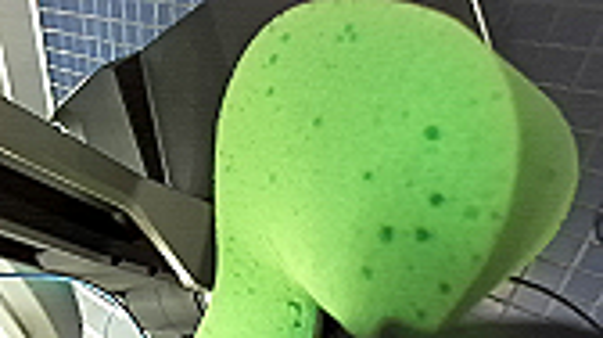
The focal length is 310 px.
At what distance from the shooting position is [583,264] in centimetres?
46.5

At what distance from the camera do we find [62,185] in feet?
0.778

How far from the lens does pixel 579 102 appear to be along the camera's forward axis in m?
0.405

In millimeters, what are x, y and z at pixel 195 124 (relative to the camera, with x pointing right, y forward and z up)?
(-134, 432, 66)

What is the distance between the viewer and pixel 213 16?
39.7 cm

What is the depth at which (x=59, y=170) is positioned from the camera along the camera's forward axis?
22.0 cm

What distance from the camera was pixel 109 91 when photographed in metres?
0.448

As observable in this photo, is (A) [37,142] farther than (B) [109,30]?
No

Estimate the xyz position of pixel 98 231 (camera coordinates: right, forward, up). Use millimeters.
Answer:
(-162, 260, -50)

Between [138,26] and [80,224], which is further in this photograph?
[138,26]

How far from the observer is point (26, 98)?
963 mm

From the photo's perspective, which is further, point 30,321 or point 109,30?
point 109,30

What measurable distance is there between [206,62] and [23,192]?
254 millimetres

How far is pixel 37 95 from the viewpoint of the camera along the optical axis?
0.986m

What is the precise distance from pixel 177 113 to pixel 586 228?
0.611 m

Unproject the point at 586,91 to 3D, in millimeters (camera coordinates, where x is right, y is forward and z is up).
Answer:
(377, 399, 103)

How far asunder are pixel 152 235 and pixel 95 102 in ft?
1.051

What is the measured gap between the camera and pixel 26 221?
0.207 meters

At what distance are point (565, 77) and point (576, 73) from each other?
11 mm

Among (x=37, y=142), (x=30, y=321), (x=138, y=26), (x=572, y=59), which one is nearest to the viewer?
(x=37, y=142)

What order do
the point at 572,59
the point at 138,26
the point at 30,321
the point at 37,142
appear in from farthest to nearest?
the point at 138,26, the point at 30,321, the point at 572,59, the point at 37,142

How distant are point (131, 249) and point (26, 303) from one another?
455 mm

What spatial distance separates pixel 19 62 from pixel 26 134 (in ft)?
3.264
